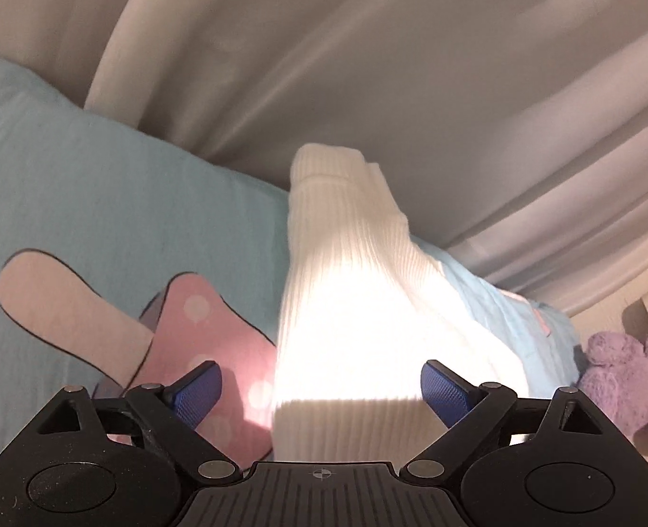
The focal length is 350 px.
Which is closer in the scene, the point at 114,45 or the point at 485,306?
the point at 114,45

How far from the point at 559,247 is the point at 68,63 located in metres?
0.69

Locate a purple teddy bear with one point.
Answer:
(637, 361)

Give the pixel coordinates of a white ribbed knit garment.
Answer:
(343, 309)

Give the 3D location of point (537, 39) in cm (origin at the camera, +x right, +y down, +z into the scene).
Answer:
(20.1, -21.4, 23.5)

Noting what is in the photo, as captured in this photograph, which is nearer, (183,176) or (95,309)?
(95,309)

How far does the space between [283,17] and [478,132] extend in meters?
0.23

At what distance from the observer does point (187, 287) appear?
16.8cm

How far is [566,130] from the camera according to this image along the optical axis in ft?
1.06

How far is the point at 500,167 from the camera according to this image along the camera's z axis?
1.240 feet

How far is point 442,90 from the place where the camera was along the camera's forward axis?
0.964 feet

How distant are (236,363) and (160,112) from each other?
24.9 cm

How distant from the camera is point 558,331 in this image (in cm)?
53.9

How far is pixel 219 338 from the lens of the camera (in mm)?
164

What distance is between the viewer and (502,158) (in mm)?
366

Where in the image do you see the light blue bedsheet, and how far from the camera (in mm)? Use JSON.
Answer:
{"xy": [82, 195], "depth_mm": 156}

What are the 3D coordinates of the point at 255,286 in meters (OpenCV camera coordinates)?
(-0.039, 0.013, 0.197)

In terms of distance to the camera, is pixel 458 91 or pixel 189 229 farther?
pixel 458 91

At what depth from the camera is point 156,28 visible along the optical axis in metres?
0.19

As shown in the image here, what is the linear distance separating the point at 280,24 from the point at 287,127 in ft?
0.35
